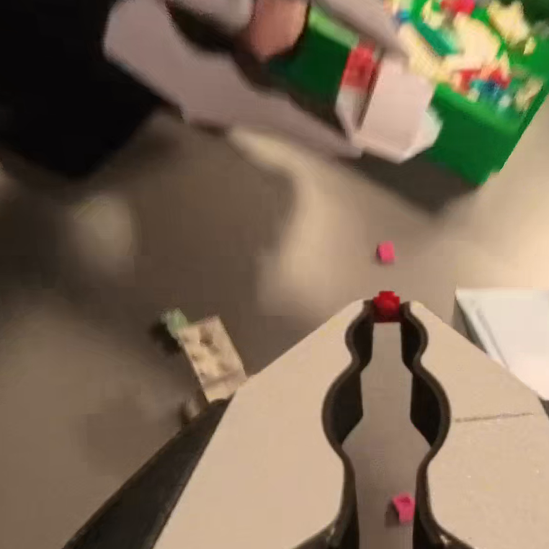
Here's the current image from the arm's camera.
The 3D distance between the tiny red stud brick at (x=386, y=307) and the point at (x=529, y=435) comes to 66 millimetres.
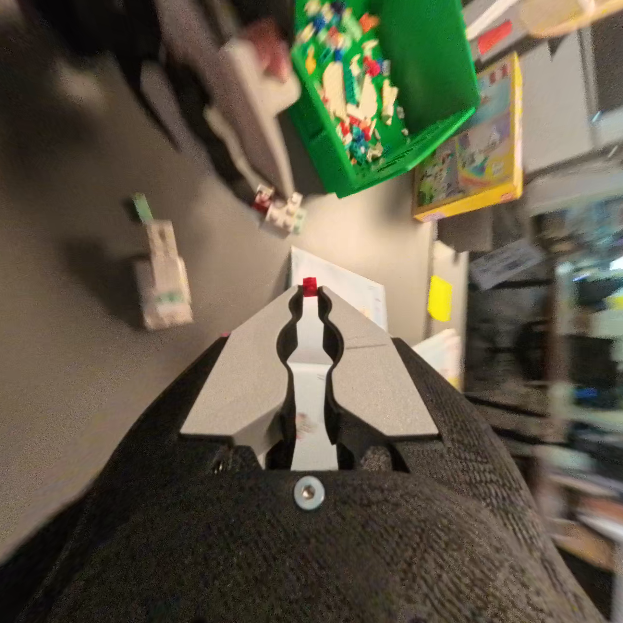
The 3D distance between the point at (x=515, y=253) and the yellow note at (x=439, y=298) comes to 2126 millimetres.
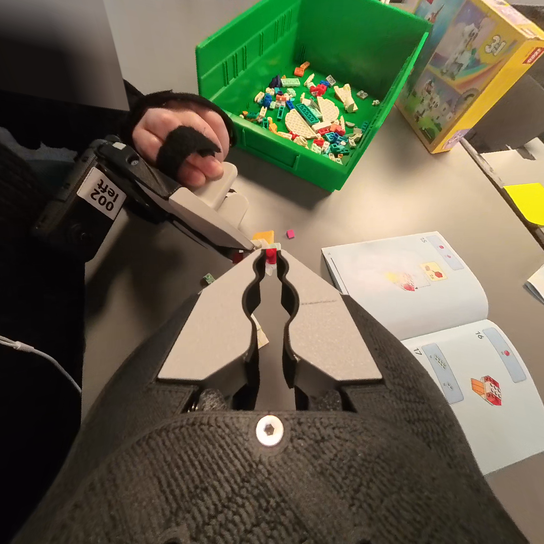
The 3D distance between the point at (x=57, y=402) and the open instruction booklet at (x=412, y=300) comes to 339 millimetres.
